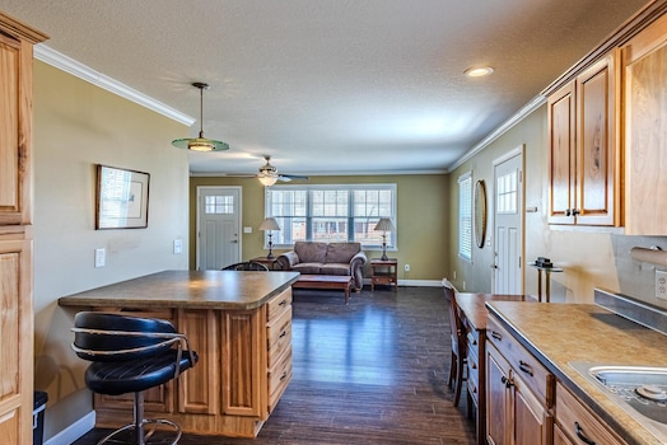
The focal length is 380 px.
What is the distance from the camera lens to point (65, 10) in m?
1.76

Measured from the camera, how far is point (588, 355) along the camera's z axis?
1354mm

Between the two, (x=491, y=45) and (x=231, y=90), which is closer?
(x=491, y=45)

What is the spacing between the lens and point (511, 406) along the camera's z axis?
1.74m

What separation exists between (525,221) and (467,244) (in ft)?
8.92

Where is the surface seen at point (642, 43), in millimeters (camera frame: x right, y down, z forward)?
(1108, -642, 1334)

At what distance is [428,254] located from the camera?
7616 mm

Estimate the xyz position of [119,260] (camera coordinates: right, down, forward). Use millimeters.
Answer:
(-1572, 274, 2813)

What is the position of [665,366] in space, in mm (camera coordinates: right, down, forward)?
(1089, 473, 1239)

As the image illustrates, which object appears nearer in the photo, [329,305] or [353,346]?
[353,346]

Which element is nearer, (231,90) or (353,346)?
(231,90)

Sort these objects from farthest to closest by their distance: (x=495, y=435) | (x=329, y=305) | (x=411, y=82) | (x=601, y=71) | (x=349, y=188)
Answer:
(x=349, y=188) → (x=329, y=305) → (x=411, y=82) → (x=495, y=435) → (x=601, y=71)

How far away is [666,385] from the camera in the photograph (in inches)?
46.4

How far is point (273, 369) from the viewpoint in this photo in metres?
2.53

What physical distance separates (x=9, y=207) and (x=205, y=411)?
1745mm

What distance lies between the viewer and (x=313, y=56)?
224 cm

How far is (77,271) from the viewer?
244 cm

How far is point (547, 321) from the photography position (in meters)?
1.80

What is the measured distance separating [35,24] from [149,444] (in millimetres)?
2444

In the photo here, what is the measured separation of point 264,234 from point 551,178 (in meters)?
6.71

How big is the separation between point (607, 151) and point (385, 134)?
117 inches

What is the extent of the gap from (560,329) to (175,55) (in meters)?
2.49

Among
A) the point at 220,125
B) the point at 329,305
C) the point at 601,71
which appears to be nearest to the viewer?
the point at 601,71
